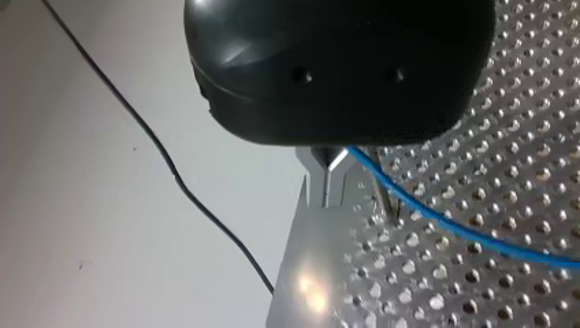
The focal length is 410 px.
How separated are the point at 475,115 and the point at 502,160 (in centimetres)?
4.4

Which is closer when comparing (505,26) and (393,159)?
(393,159)

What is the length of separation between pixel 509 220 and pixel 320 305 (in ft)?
0.463

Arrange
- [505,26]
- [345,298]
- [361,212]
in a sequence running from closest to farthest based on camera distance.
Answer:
[345,298]
[361,212]
[505,26]

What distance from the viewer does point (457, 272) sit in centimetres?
27.5

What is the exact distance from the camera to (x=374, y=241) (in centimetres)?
30.2

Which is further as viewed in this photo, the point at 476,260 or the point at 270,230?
the point at 270,230

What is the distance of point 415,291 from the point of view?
0.910 ft

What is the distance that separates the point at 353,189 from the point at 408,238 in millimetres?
57

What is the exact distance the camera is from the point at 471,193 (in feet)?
0.972

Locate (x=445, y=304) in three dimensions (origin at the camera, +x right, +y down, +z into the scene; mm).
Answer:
(97, 82, 269)

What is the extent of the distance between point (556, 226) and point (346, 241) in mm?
137

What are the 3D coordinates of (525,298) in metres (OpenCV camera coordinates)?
(0.143, 0.075, 0.258)

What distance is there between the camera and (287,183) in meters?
0.374

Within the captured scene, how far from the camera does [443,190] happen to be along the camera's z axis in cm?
30.5

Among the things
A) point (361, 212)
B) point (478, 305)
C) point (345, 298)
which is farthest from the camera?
point (361, 212)

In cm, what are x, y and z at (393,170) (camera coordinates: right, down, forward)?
(7.7, -0.5, 32.4)

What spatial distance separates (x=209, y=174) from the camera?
16.22 inches

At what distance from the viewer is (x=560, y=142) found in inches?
11.57

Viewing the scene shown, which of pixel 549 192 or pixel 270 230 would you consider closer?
pixel 549 192

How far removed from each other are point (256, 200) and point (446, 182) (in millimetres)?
163

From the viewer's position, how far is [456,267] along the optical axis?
0.277 metres

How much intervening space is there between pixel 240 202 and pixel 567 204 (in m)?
0.254
